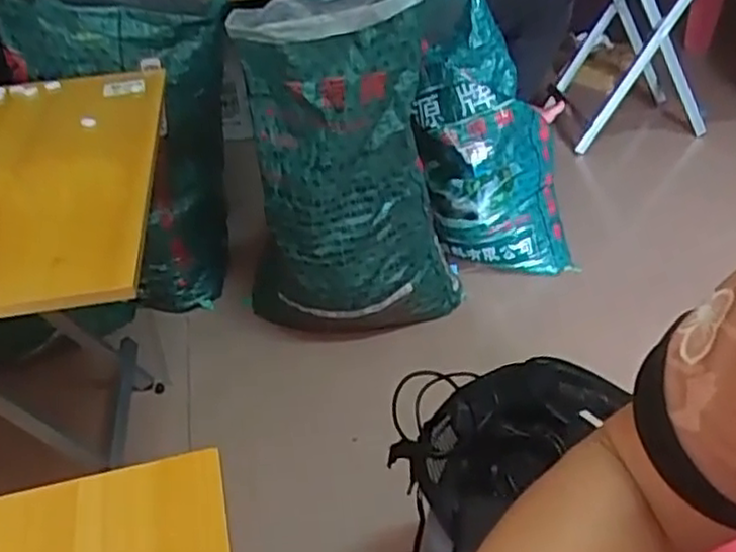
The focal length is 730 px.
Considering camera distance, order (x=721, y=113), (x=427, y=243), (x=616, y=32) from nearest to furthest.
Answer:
(x=427, y=243)
(x=721, y=113)
(x=616, y=32)

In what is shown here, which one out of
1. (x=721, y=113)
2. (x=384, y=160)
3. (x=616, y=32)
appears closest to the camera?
(x=384, y=160)

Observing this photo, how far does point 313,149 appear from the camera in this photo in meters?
1.065

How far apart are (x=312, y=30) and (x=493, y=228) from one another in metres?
0.532

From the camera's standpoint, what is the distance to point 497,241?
1357mm

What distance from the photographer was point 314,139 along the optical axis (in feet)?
3.457

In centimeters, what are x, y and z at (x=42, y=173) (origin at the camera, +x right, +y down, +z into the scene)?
(-49.4, -15.6, 111.1)

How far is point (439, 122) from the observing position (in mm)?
1224

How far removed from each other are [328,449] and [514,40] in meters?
0.837

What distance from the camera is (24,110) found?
104.1 cm

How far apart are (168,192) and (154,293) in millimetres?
198

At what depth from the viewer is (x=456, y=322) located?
134.7 cm

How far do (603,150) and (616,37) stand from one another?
0.441m

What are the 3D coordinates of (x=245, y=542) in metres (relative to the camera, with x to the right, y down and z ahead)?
(-0.187, 0.406, 1.125)

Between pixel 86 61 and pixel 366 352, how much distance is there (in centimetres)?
64.3

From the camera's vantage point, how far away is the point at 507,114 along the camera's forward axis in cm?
119.9

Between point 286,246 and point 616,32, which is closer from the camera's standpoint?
point 286,246

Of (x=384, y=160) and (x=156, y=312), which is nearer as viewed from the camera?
(x=384, y=160)

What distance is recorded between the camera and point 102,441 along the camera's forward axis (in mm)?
1178

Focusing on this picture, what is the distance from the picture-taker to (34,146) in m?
1.075

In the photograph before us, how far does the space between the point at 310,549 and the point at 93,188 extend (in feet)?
2.192

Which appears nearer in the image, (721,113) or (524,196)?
(524,196)

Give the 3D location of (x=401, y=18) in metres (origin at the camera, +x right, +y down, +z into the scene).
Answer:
(0.045, -0.343, 0.967)
